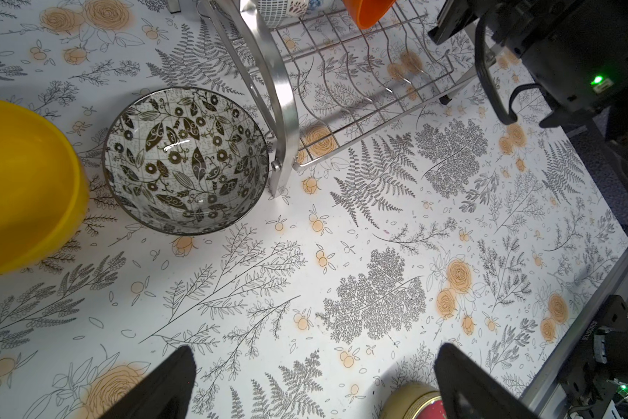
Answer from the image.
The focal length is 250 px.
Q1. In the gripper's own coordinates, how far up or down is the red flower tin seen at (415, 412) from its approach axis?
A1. 16.0 cm down

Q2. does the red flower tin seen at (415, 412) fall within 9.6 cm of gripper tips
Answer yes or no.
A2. no

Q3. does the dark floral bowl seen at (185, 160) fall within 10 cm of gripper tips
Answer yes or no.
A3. no

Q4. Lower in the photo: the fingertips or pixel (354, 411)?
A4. pixel (354, 411)

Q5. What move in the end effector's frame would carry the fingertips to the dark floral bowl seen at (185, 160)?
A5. 12.2 cm to the left, 2.4 cm up, 17.3 cm forward

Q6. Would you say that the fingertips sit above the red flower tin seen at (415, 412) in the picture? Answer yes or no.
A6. yes

